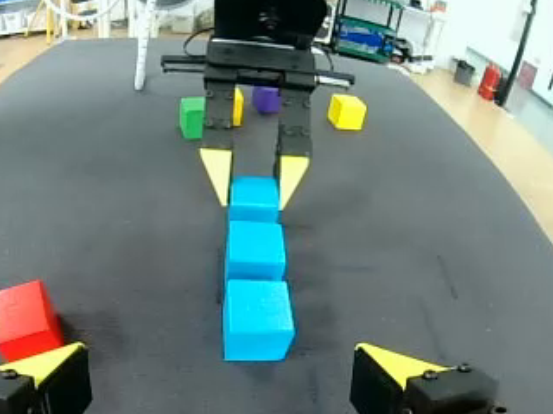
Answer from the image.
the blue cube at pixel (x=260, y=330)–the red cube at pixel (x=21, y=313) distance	10.9 cm
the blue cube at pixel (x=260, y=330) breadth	3.1 cm
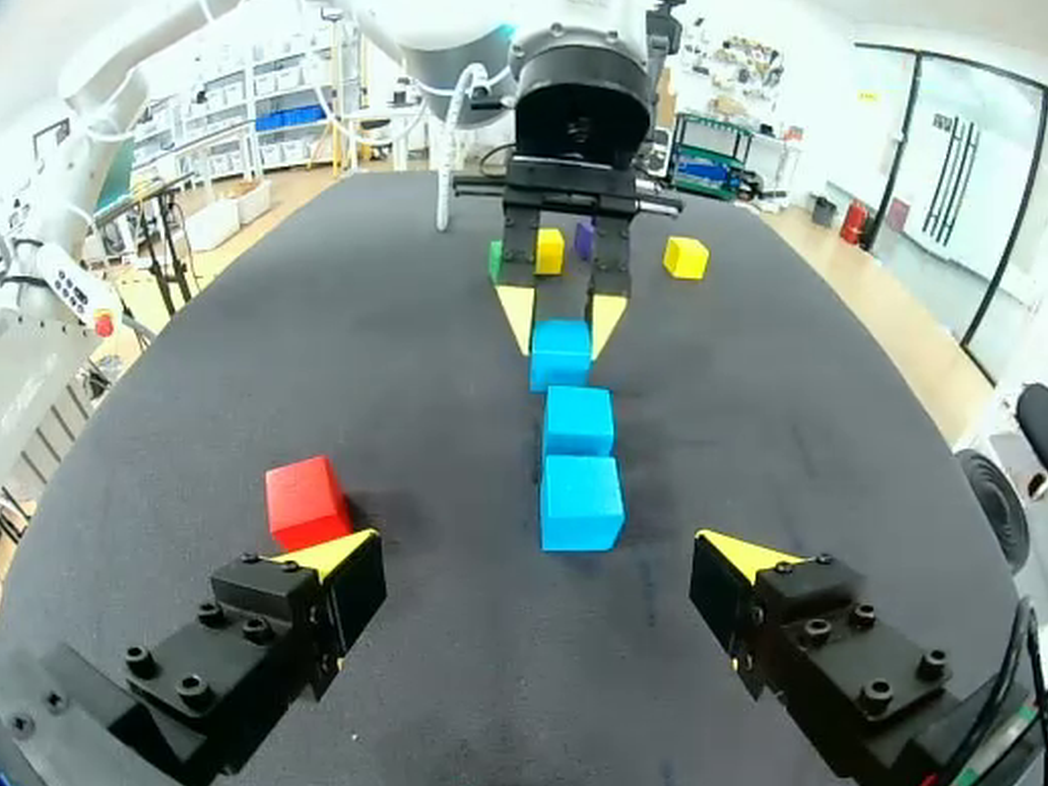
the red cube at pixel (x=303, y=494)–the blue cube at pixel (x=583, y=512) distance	10.9 cm
